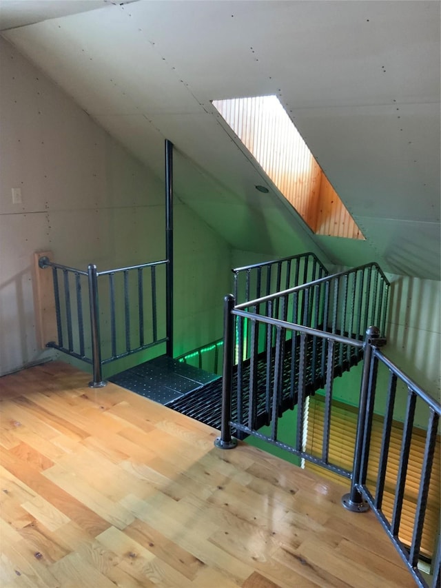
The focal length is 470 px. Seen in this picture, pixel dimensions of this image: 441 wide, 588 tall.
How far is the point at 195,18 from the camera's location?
211cm

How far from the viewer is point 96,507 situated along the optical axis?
6.91 feet

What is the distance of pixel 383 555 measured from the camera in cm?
185

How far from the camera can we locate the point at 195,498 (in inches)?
85.2

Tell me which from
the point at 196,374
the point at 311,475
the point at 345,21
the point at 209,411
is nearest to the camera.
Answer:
the point at 345,21

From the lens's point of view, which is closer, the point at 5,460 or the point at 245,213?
the point at 5,460

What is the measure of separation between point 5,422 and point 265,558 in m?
1.76

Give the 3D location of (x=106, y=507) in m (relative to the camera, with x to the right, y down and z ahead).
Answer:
(-0.51, 0.96, 2.11)

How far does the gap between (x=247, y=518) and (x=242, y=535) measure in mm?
104

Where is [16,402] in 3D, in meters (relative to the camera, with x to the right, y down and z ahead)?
(-1.32, 0.70, 3.02)

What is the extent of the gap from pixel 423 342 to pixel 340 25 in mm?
3007

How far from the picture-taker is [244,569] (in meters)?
1.78

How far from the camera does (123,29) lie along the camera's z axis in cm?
241

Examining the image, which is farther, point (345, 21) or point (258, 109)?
point (258, 109)

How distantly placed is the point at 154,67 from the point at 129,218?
5.29ft

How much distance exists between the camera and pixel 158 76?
2.71 m

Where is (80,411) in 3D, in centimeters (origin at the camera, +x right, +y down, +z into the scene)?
(-88, 74, 291)

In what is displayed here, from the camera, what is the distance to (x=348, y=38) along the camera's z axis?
189cm

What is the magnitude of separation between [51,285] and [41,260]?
227 millimetres

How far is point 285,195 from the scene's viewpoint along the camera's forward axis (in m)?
3.53

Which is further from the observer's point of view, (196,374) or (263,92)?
(196,374)

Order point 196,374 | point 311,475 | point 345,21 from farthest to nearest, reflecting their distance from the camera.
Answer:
point 196,374, point 311,475, point 345,21

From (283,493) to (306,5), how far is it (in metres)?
2.10
